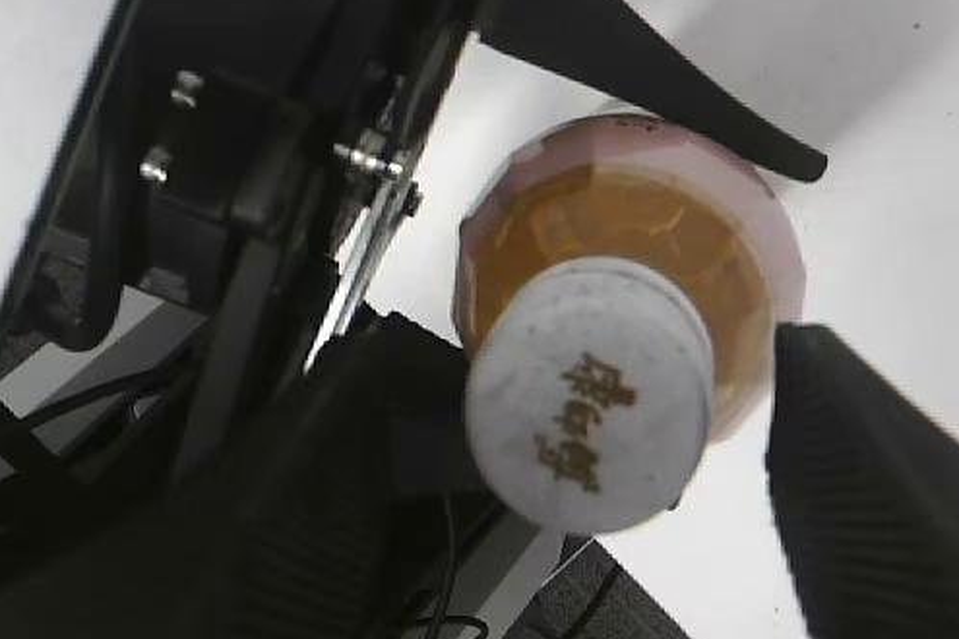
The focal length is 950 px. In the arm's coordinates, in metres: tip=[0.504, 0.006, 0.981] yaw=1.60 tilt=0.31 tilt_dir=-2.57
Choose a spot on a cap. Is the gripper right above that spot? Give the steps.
Cap: pixel (587, 421)
Spot straight below the gripper: (582, 399)
Gap right in the image ≈ 0.002 m
Gap up in the image ≈ 0.001 m
Image right, in the arm's axes = (cos(yaw), sin(yaw)) = (cos(1.60), sin(1.60)) = (-0.029, 1.000)
Image up, in the arm's axes = (-sin(yaw), cos(yaw)) = (-1.000, -0.029)
Move = gap right · image right + gap up · image up = 0.002 · (-0.029, 1.000) + 0.001 · (-1.000, -0.029) = (-0.001, 0.002) m
Target = tip + move = (0.504, 0.006) + (-0.001, 0.002) = (0.503, 0.008) m
Distance to move = √((-0.001)² + 0.002²) = 0.002 m
Lined up (within 0.02 m)? 0.002 < 0.02, so yes
